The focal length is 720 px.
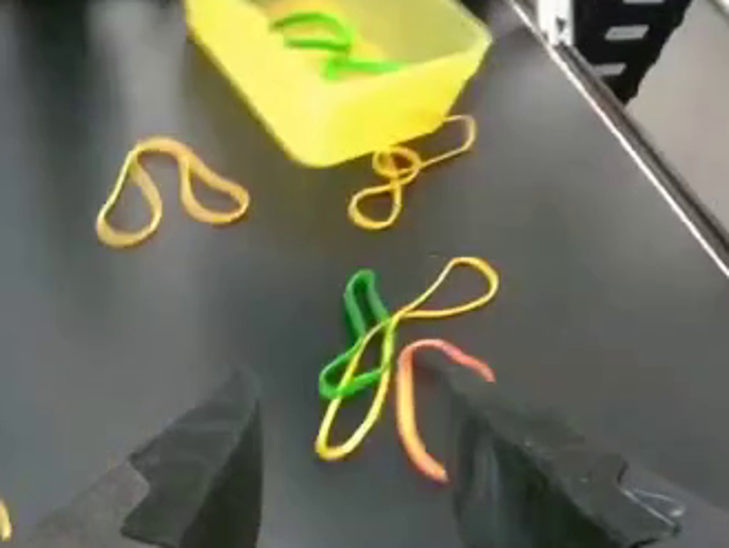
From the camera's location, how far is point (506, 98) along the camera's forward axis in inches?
19.96

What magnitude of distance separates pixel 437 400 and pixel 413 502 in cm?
5.3

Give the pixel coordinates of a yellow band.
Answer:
(191, 189)

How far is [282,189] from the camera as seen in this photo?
0.408 metres

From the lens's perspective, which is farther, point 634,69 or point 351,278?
point 634,69

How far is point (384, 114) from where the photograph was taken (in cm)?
41.2

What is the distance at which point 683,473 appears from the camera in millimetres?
350

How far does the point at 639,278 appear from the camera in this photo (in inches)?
16.71

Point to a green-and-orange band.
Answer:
[384,360]

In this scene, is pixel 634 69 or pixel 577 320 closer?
pixel 577 320

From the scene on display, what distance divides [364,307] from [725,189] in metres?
1.781

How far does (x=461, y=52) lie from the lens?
409 millimetres

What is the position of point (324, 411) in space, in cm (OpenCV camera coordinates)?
(-1.9, 6.3, 32.7)

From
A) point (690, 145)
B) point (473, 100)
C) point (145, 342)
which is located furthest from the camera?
point (690, 145)

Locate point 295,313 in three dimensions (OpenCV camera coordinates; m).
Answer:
(-0.035, 0.020, 0.357)

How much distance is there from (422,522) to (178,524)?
10.35 inches

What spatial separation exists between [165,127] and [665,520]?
397 mm

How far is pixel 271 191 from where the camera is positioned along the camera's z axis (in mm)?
404

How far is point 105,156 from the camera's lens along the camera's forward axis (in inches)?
15.50
